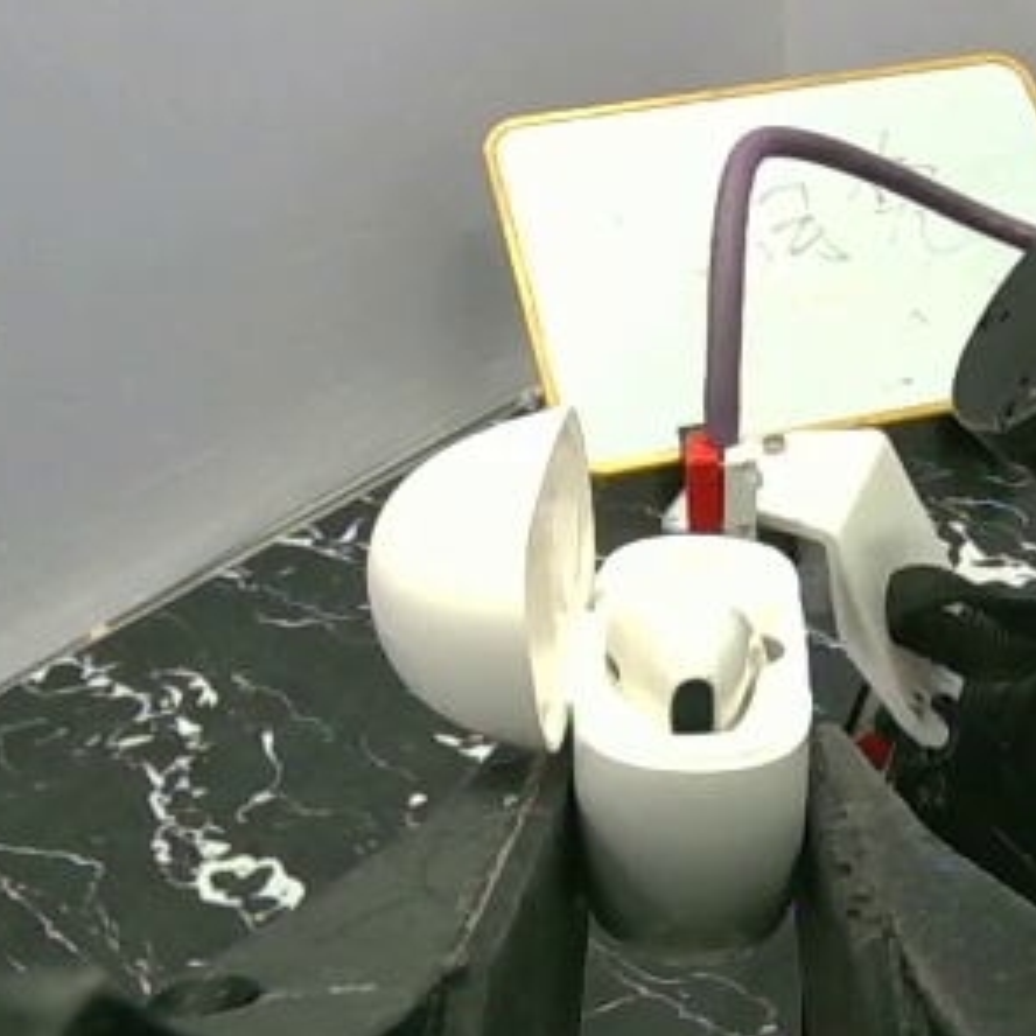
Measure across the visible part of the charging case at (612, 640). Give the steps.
Real size ≈ 4.7 cm
Opposite edges: (455, 446), (792, 862)
Size in the image = √((792 − 455)² + (862 − 446)²) = 535 px
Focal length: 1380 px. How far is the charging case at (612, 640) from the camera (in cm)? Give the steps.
Distance from the camera = focal length × real size / size in the image = 1380 × 4.7 / 535 = 12.1 cm
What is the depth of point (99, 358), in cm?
59.3
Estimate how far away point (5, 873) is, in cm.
46.9
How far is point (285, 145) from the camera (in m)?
0.636
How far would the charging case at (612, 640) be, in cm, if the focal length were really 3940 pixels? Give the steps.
Distance from the camera = focal length × real size / size in the image = 3940 × 4.7 / 535 = 34.6 cm
